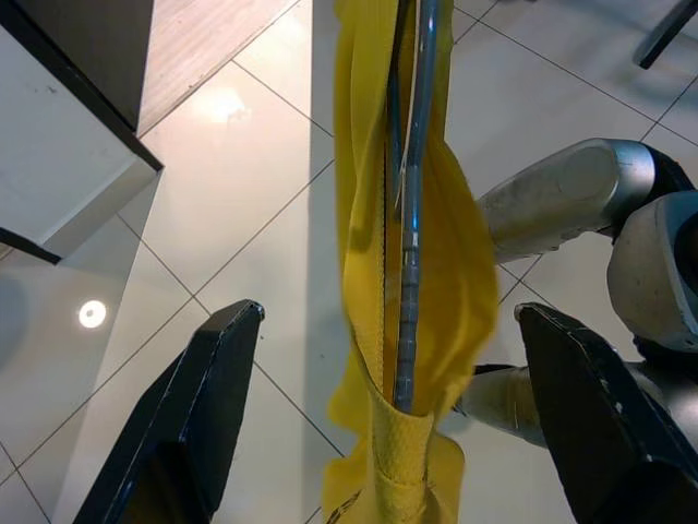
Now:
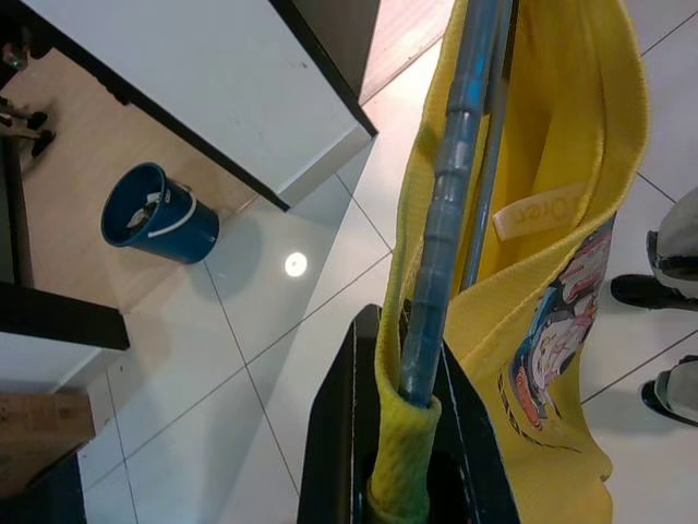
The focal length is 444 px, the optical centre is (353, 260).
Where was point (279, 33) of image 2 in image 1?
[10, 51]
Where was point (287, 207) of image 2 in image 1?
[57, 259]
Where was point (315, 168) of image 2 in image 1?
[90, 211]
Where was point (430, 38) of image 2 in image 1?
[210, 67]
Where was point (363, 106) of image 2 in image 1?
[142, 138]
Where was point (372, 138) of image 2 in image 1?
[157, 172]
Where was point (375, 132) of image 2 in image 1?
[160, 166]
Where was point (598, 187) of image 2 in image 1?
moved
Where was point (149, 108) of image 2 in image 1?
out of view
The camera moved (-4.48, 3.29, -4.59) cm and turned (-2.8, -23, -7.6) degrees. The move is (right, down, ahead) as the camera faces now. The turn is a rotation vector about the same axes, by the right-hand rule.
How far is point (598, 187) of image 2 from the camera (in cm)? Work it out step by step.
Same point in image 1: it moved, so can't triangulate
Depth by eye: about 12.6 cm
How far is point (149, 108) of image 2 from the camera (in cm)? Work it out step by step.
Same point in image 1: out of view, so can't triangulate
Depth by eye: about 99.5 cm
